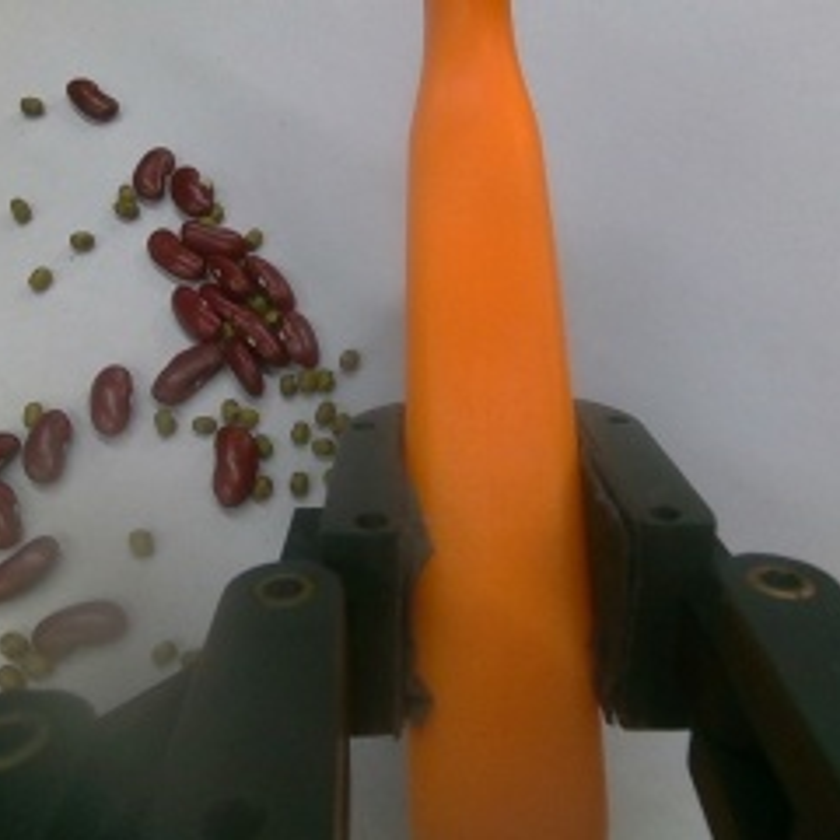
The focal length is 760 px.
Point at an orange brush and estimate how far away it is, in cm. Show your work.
Location: (498, 351)
Endpoints: (407, 425), (572, 416)
Span in pixels = sqrt((572 - 407)^2 + (425 - 416)^2) = 165 px
True span: about 1.9 cm
Distance = focal length * true span / span in pixels = 760 * 1.9 / 165 = 8.8 cm
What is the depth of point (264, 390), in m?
0.17
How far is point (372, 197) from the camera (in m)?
0.20
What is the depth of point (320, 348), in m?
0.18
